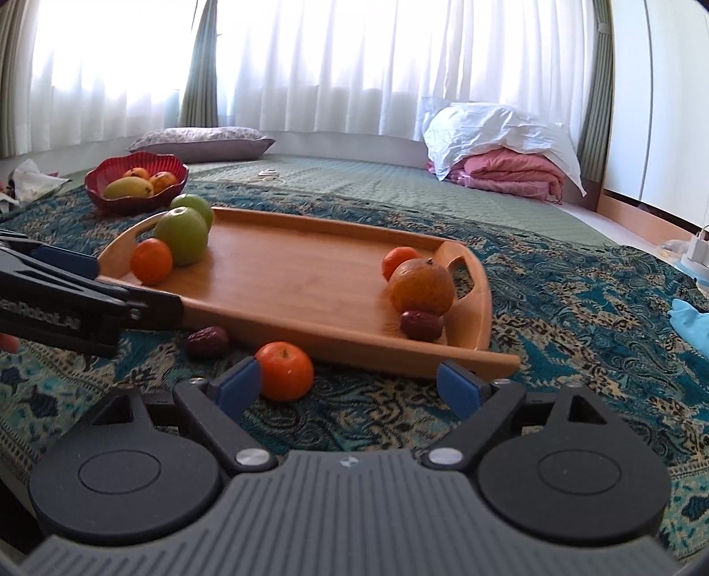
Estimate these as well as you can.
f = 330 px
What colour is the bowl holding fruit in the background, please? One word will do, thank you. Red
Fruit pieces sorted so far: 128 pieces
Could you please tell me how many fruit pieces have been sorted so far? So far, 128 pieces of fruit have been sorted.
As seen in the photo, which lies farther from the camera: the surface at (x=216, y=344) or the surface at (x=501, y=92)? I think the surface at (x=501, y=92).
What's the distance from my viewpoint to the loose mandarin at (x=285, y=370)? It's 171 mm away.
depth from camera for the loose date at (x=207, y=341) It's roughly 192 mm from the lens.
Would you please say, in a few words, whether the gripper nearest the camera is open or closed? Open, with its fingers apart
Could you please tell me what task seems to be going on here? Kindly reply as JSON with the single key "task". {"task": "picking up and sorting fruit around a wooden tray"}
